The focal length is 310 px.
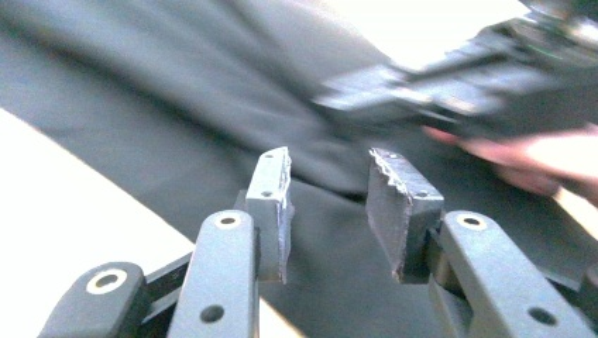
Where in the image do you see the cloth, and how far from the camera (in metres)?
(175, 106), 0.162 metres

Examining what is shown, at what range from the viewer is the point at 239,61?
0.630ft

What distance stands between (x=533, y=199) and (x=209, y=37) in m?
0.24

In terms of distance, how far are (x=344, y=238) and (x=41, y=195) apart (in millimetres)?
133

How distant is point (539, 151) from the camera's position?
13.3cm

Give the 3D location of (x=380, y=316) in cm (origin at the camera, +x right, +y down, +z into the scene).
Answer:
(3.7, 6.7, 13.9)

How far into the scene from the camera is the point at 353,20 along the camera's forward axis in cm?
25.5

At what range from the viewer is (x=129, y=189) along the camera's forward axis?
134 millimetres

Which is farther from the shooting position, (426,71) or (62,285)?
(426,71)

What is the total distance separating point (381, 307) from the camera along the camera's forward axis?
0.465 ft

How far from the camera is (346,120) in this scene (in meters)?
0.17

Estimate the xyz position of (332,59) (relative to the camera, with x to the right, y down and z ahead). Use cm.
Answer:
(2.4, -7.9, 22.0)

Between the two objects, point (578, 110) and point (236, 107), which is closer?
point (578, 110)

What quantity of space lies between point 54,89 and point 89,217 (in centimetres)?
7.0

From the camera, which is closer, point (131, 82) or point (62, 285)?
point (62, 285)

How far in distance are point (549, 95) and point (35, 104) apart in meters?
0.22

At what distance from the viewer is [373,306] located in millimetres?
141

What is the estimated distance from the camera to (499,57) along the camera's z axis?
0.15m
